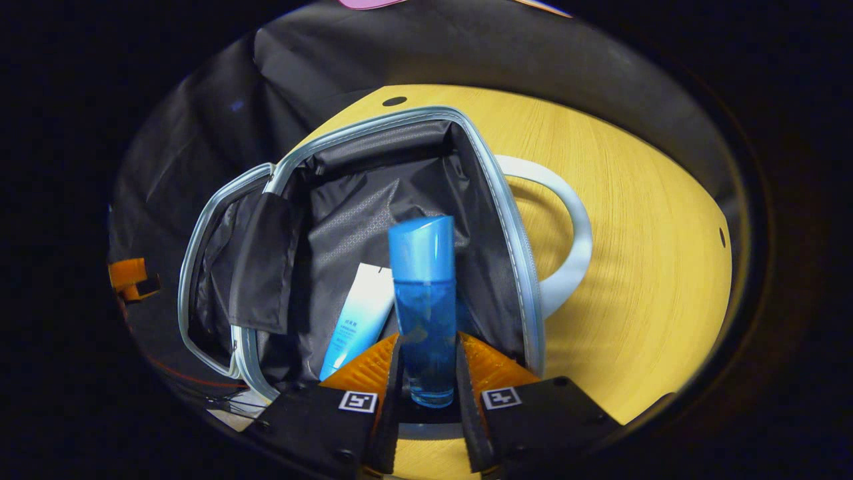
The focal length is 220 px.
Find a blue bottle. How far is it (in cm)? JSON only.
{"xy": [423, 300], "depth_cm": 10.5}
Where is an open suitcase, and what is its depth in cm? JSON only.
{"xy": [507, 200], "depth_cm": 12.9}
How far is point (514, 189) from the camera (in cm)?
23.9
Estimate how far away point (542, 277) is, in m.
0.196
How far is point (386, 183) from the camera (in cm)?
24.2
